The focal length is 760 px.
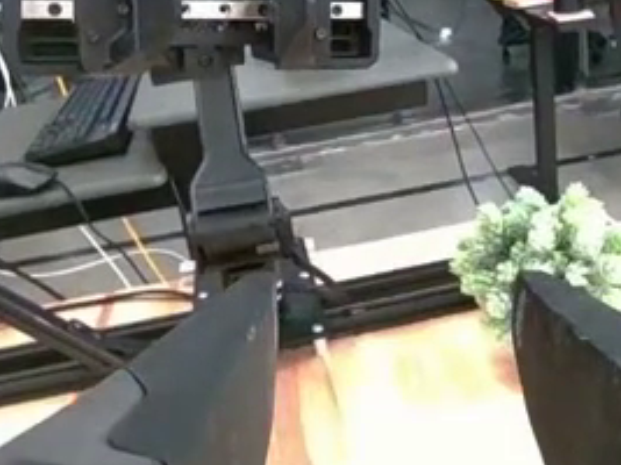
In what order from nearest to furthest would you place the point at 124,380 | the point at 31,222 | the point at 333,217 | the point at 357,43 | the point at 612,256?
1. the point at 124,380
2. the point at 357,43
3. the point at 612,256
4. the point at 31,222
5. the point at 333,217

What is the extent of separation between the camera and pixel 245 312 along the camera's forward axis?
91mm

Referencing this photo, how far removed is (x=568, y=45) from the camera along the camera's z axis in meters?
3.57

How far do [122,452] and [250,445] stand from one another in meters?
0.03

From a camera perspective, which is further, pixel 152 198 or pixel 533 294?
pixel 152 198

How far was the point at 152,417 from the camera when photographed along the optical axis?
6.6 cm

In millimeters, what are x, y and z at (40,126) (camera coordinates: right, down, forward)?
(-460, -183, 1291)

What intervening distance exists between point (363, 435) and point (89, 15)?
0.37 m

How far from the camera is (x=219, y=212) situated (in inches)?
26.08

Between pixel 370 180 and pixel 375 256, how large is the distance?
245.8 cm

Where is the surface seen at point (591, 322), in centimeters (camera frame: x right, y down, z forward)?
(3.2, 1.0, 8.6)

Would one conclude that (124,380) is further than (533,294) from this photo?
No

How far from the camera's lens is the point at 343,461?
56.3 centimetres

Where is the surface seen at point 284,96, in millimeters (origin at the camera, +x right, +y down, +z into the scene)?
(-34, -189, 1029)

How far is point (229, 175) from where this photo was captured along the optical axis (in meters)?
0.66

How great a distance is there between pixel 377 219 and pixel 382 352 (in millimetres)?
2236

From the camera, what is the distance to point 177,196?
3.402 feet

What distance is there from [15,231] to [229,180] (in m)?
0.47

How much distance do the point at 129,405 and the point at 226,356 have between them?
13 mm

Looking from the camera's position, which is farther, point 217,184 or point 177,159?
point 177,159

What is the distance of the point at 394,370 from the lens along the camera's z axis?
25.72 inches

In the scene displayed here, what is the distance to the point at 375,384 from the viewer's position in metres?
0.64

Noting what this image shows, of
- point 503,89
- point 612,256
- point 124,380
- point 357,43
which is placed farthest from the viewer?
point 503,89
